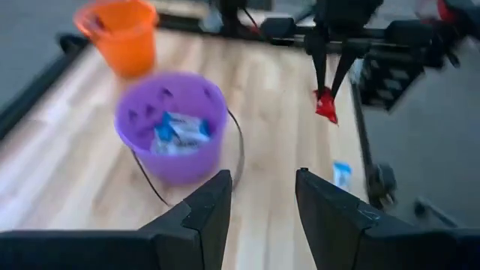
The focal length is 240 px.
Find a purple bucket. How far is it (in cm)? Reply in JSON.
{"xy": [182, 93], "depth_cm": 46.2}
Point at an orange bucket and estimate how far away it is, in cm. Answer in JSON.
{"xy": [117, 22], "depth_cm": 60.5}
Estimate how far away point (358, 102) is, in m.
0.61
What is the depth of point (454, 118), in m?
1.75
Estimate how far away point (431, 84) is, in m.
1.95
